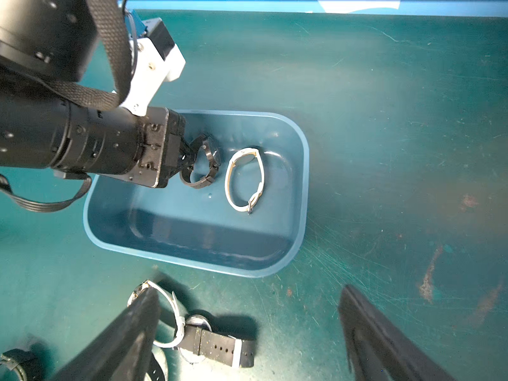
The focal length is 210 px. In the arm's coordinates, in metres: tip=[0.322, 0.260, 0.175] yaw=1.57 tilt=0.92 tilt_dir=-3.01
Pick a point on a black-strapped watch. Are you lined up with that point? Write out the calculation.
Black-strapped watch: at (204, 143)
Where the gripper would land, going straight down: (267, 299)
Error right in the picture ≈ -0.069 m
Error up in the picture ≈ 0.165 m
Picture right, in the arm's axes = (cos(yaw), sin(yaw)) = (cos(1.57), sin(1.57)) = (0.001, 1.000)
Picture up, in the arm's axes = (-sin(yaw), cos(yaw)) = (-1.000, 0.001)
Move = error right * picture right + error up * picture up = -0.069 * (0.001, 1.000) + 0.165 * (-1.000, 0.001) = (-0.165, -0.069) m
New position = tip + move = (0.322, 0.260) + (-0.165, -0.069) = (0.157, 0.191) m
Length of the move = sqrt((-0.165)^2 + (-0.069)^2) = 0.179 m
Lined up (within 0.02 m)? 0.179 >= 0.02, so no
